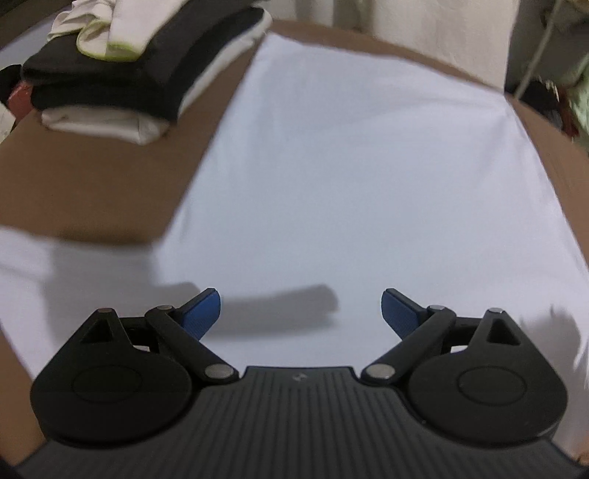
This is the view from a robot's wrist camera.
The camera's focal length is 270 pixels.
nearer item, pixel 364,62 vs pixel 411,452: pixel 411,452
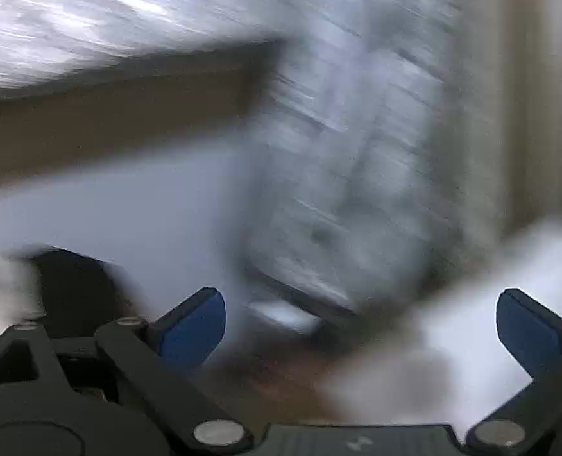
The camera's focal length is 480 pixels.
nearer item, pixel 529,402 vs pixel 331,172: pixel 529,402
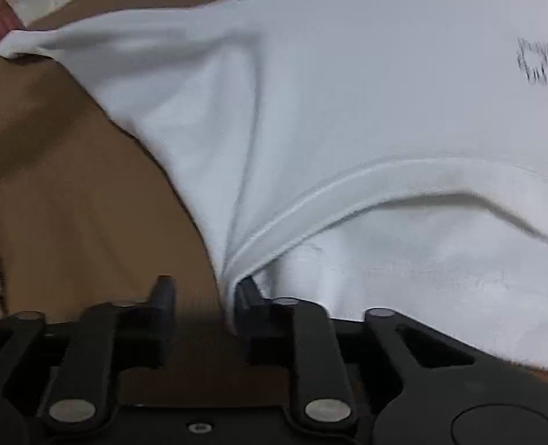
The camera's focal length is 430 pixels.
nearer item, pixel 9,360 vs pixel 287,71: pixel 9,360
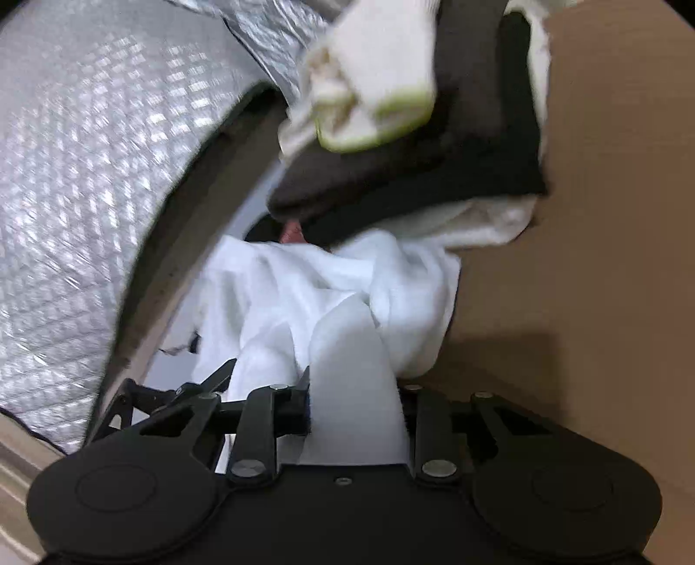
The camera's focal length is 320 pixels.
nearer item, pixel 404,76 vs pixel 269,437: pixel 269,437
